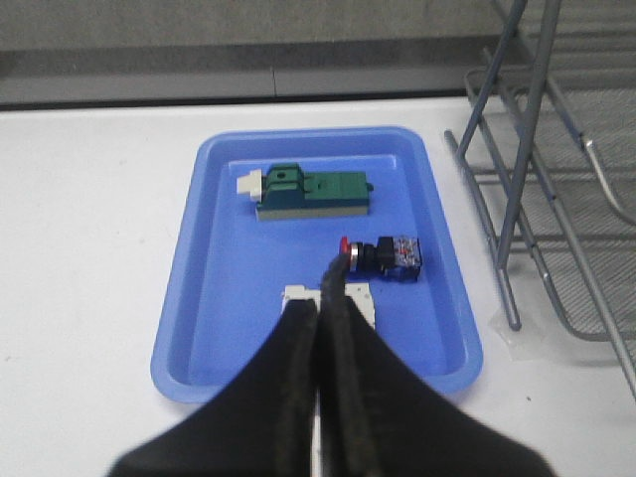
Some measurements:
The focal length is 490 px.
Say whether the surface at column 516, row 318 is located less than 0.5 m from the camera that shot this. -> Yep
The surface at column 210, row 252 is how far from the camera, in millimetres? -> Approx. 489 mm
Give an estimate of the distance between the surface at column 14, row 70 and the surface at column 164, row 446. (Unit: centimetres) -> Approx. 70.7 cm
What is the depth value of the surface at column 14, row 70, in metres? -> Approx. 0.626 m
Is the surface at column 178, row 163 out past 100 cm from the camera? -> Nope
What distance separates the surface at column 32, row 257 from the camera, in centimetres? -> Approx. 49.7 cm
